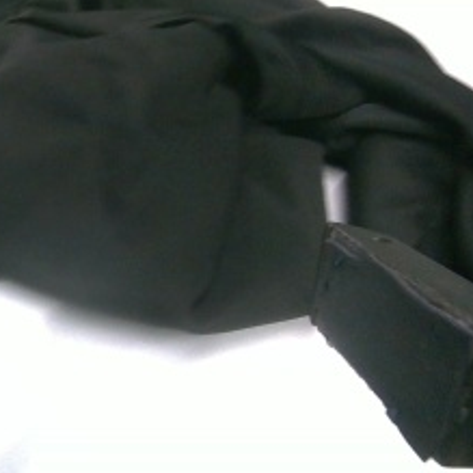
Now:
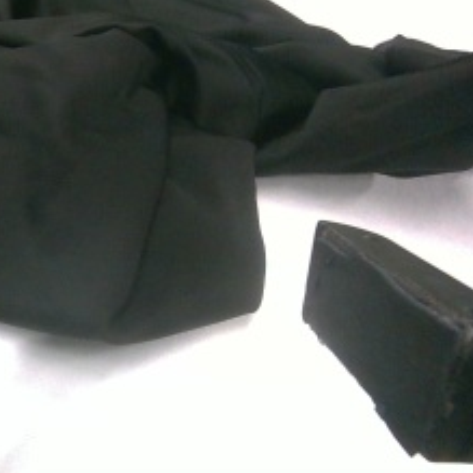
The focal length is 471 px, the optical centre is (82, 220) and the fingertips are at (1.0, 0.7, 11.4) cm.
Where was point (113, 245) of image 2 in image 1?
[192, 236]
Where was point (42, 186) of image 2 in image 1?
[120, 175]
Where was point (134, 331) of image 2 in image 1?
[212, 322]
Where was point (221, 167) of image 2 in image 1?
[293, 167]
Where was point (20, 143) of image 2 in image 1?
[97, 132]
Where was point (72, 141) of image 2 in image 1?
[150, 132]
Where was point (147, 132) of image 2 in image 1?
[224, 128]
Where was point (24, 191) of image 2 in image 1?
[102, 178]
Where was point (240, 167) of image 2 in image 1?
[311, 168]
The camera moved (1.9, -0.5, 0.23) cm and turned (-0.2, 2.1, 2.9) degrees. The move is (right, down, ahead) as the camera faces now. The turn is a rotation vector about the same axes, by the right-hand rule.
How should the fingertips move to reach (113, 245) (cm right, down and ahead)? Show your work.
Same point in image 1: (192, 236)
Lens distortion: small
With the camera's turn undone = (192, 236) rotated by (0.2, -2.1, -2.9) degrees = (175, 229)
Parallax in x = 175 - 113 = 62 px
Pixels from centre = 175 - 82 = 93 px
Depth = (focal length * move right - pixels from centre * move ahead) / parallax = (471 * 1.9 - 93 * 0.23) / 62 = (894.9 - 21.39) / 62 = 873.51 / 62 = 14.1 cm
Right of the camera = (x - centre x) * depth / focal length = (113 - 82) * 14.1 / 471 = 0.9 cm
Down from the camera = (y - centre y) * depth / focal length = (245 - 220) * 14.1 / 471 = 0.7 cm
Offset = (right, down, depth) - fingertips = (0.9, 0.7, 14.1) - (1.0, 0.7, 11.4) = (-0.1, 0.0, 2.7) cm
Between the fingers? no
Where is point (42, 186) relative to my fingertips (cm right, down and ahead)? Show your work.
Same point in image 1: (120, 175)
Lens distortion: small
With the camera's turn undone = (120, 175) rotated by (0.2, -2.1, -2.9) degrees = (100, 172)
Parallax in x = 100 - 42 = 58 px
Pixels from centre = 100 - 82 = 18 px
Depth = (focal length * move right - pixels from centre * move ahead) / parallax = (471 * 1.9 - 18 * 0.23) / 58 = (894.9 - 4.14) / 58 = 890.76 / 58 = 15.4 cm
Right of the camera = (x - centre x) * depth / focal length = (42 - 82) * 15.4 / 471 = -1.3 cm
Down from the camera = (y - centre y) * depth / focal length = (186 - 220) * 15.4 / 471 = -1.1 cm
Offset = (right, down, depth) - fingertips = (-1.3, -1.1, 15.4) - (1.0, 0.7, 11.4) = (-2.3, -1.8, 4.0) cm
Between the fingers? no
